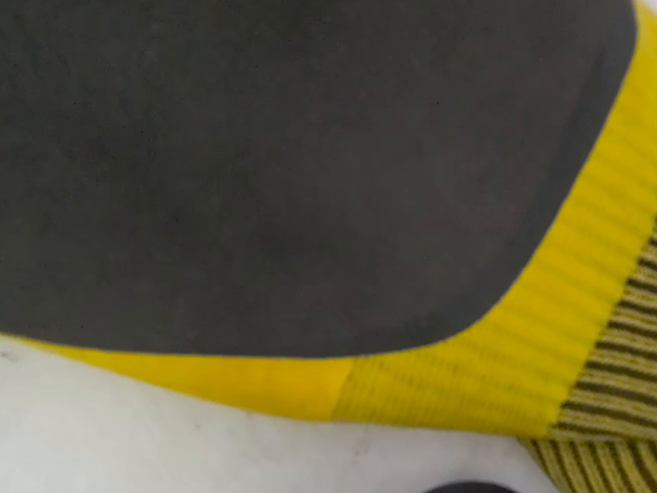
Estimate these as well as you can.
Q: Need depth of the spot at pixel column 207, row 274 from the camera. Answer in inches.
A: about 3.4 in
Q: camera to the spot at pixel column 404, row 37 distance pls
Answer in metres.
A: about 0.075 m
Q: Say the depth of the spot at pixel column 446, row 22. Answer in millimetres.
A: about 73 mm
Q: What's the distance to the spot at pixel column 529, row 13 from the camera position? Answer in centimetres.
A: about 7.0 cm
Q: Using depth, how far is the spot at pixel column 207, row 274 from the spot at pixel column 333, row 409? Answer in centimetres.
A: about 2.7 cm
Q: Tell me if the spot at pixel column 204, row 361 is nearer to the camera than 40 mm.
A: no
